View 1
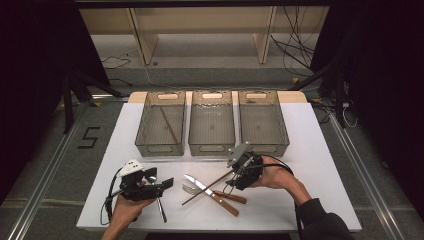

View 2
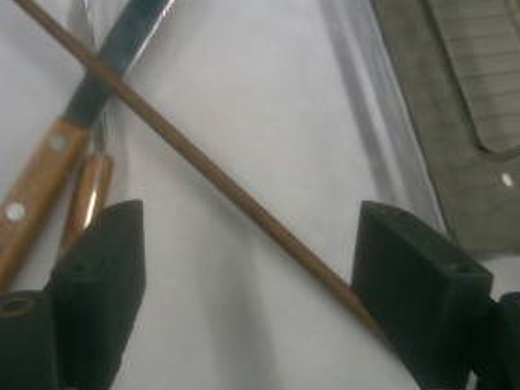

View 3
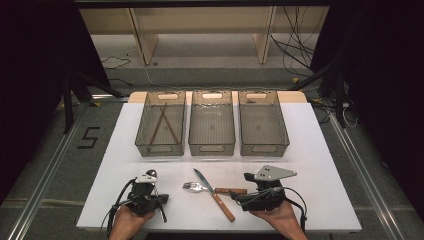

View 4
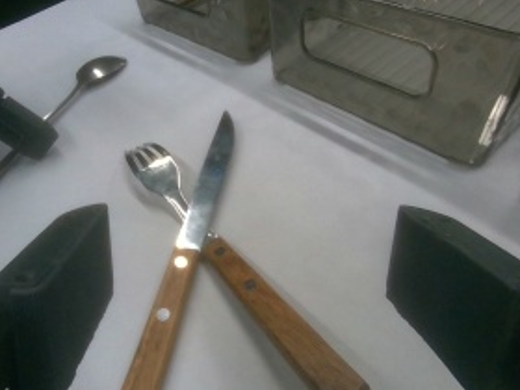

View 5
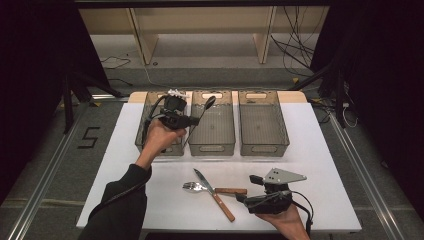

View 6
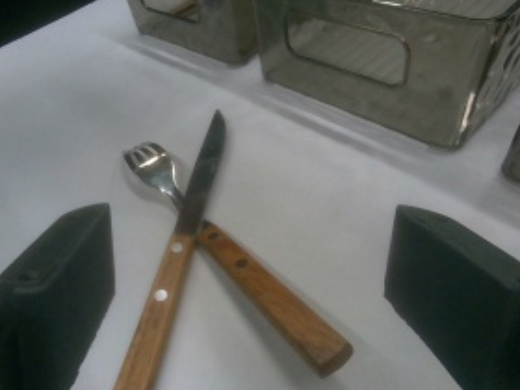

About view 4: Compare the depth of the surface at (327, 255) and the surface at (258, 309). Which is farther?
The farther one is the surface at (327, 255).
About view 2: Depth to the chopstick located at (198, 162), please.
The depth is 15.8 centimeters.
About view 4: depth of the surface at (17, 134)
Looks like 24.7 centimeters.
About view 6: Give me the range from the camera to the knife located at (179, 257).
Somewhere near 19.9 centimeters.
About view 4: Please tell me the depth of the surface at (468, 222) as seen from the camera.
I'd estimate 20.8 centimeters.
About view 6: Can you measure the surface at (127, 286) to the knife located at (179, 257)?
I'd say 3.3 centimeters.
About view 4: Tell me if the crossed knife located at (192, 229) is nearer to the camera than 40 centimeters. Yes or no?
Yes
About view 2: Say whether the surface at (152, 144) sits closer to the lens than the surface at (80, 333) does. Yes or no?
No
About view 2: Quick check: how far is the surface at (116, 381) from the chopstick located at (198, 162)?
They're about 8.5 centimeters apart.
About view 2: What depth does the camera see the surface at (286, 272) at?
That's 16.0 centimeters.
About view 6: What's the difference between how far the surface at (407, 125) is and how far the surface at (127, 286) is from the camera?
Approximately 4.1 centimeters.
